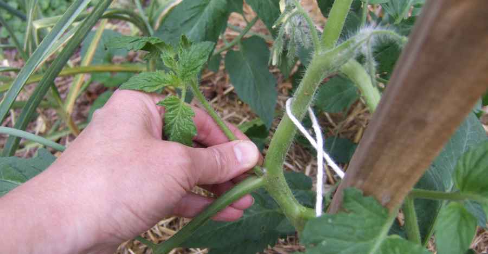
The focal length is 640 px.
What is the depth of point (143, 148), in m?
0.51
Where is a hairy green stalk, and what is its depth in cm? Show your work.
Pixel: (288, 131)
Edge pixels: (277, 202), (324, 52)
Span in the image = √((324 - 277)² + (202 - 52)²) = 157 px
Actual span ≈ 12.7 cm
Depth = focal length · actual span / span in the image = 640 · 12.7 / 157 = 51.8 cm
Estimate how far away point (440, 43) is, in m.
0.35
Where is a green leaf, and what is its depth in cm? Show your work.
Pixel: (253, 77)
Edge pixels: (242, 41), (268, 128)
Span in the image = √((268 - 242)² + (128 - 41)²) = 91 px
Actual span ≈ 10.1 cm
Depth = focal length · actual span / span in the image = 640 · 10.1 / 91 = 71.0 cm
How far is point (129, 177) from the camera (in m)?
0.50
